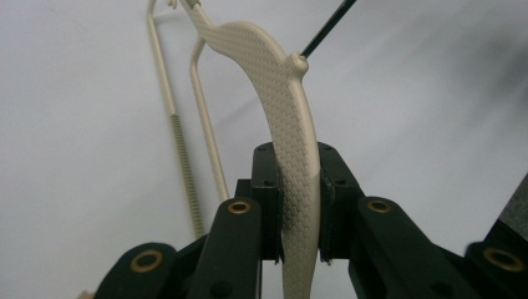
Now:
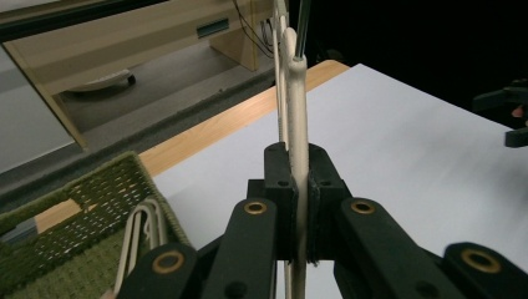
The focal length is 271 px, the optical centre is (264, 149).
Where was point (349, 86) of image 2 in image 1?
out of view
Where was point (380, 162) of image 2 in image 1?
[277, 17]
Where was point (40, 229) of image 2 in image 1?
out of view
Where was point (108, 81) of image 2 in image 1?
out of view
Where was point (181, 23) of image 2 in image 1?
out of view
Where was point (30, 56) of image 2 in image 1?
out of view
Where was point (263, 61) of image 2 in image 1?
out of view
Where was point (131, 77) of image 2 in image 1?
out of view
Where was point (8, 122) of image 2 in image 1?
out of view
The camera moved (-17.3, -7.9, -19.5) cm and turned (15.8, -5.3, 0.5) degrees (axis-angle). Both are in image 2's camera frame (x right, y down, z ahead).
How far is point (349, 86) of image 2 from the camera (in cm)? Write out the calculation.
Match in image 1: out of view, so can't triangulate
Depth by eye: about 66.7 cm
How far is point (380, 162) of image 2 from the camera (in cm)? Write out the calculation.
Match in image 1: (277, 17)
Lens distortion: small
With the camera's turn undone = (277, 17) rotated by (-15.8, 5.3, -0.5) degrees = (299, 100)
Disparity in x = 299 - 380 = -81 px
Pixels from centre = 299 - 264 = 35 px
Depth = (focal length * move right - pixels from centre * move ahead) / disparity = (271 * (-17.3) - 35 * (-19.5)) / (-81) = (-4688.3 - (-682.5)) / (-81) = -4005.8 / (-81) = 49.5 cm
